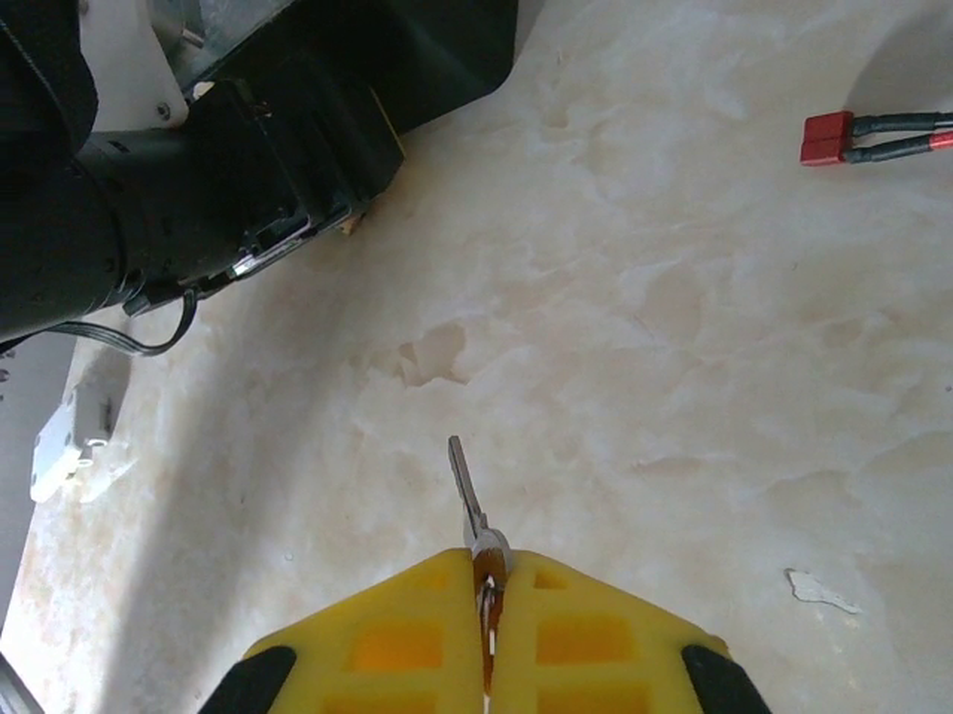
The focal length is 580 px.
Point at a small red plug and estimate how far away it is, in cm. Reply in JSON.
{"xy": [825, 142], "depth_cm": 15.9}
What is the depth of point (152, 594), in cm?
37.3
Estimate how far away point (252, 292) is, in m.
0.371
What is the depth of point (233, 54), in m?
0.252
